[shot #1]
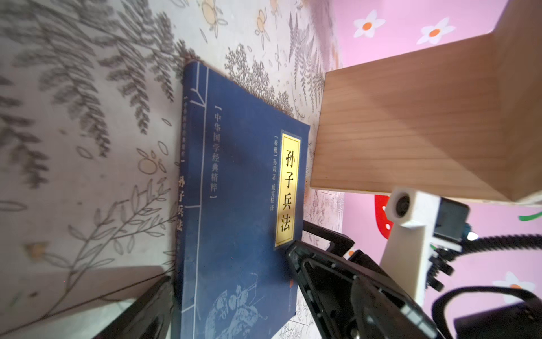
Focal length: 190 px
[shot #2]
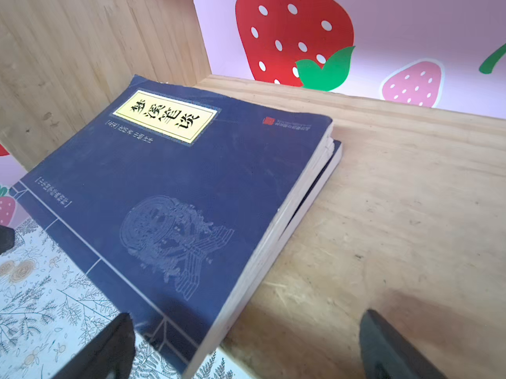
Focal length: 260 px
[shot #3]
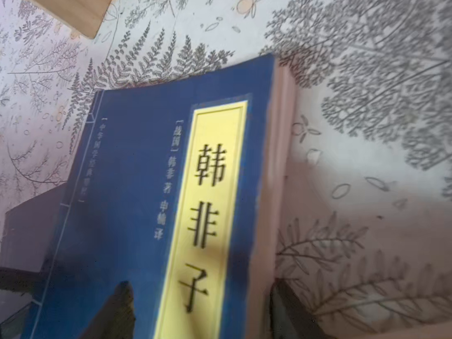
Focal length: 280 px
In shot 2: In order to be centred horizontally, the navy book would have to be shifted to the right.
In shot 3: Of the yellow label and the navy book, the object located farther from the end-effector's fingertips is the navy book.
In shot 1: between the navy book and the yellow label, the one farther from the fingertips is the yellow label.
